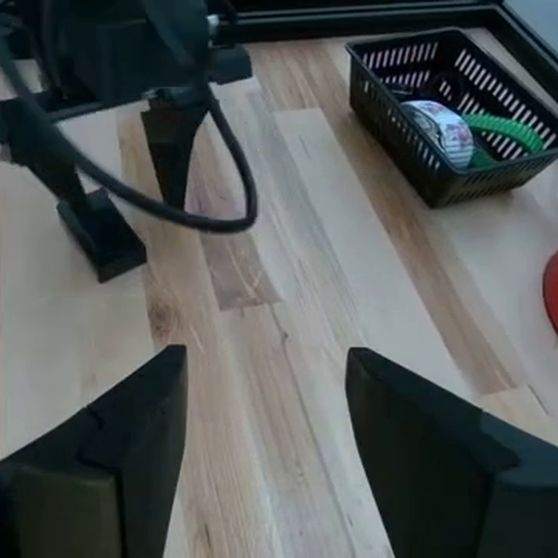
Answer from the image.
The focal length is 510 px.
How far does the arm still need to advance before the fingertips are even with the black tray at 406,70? 37.3 cm.
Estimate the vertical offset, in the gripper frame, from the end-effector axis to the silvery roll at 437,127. Up: 3.4 cm.
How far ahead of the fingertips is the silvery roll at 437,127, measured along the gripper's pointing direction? 26.3 cm.
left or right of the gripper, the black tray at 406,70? Right.
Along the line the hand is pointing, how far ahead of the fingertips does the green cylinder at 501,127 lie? 28.8 cm.
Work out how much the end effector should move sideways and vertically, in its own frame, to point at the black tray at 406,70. Right: 14.8 cm and up: 7.5 cm.
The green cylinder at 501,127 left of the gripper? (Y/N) N.
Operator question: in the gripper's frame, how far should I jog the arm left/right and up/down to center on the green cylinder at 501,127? Right: 19.3 cm and up: 3.3 cm.
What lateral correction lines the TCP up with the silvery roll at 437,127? Right: 13.7 cm.
